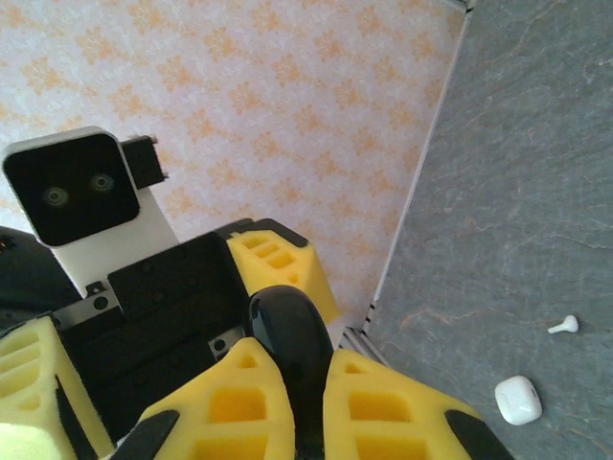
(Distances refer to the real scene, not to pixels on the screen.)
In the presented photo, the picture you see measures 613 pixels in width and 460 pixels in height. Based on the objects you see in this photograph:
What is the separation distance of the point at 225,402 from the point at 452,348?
52.7 centimetres

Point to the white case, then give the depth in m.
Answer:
(517, 401), 0.399 m

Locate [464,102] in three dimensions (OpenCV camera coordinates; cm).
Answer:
(26.1, -21.2, 63.1)

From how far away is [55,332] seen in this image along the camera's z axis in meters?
0.130

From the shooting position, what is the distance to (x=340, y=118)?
73.4cm

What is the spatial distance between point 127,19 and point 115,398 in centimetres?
64.1

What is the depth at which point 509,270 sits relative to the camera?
47.1 cm

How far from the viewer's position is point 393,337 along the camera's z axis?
663mm

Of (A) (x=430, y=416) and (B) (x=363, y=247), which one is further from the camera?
(B) (x=363, y=247)

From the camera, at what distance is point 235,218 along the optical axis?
2.350 ft

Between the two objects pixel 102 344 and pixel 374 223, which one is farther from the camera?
pixel 374 223

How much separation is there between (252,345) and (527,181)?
492 millimetres

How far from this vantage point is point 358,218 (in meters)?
0.790

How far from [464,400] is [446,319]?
0.363ft

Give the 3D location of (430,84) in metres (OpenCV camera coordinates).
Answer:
(0.249, -0.294, 0.771)

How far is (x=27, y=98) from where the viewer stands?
585 mm

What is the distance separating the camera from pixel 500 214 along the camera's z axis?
0.505m

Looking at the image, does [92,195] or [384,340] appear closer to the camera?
[92,195]
